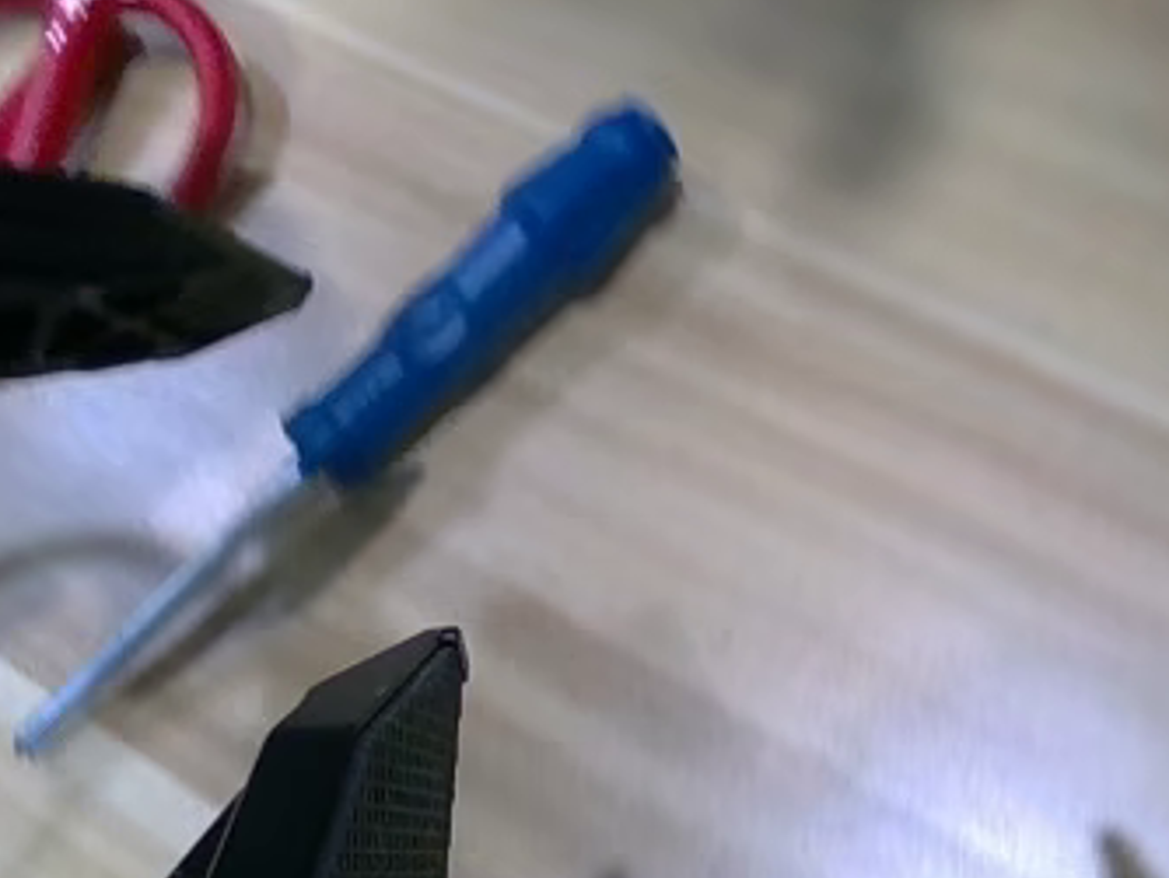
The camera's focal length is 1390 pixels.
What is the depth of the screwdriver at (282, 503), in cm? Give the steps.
Real size ≈ 13.7 cm
Edge pixels: (33, 753), (659, 127)
Apparent size = √((659 - 33)² + (753 - 127)²) = 885 px
Distance from the camera = focal length × real size / apparent size = 1390 × 13.7 / 885 = 21.5 cm
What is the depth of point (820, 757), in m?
0.194
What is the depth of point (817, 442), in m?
0.210
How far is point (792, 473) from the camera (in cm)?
20.8
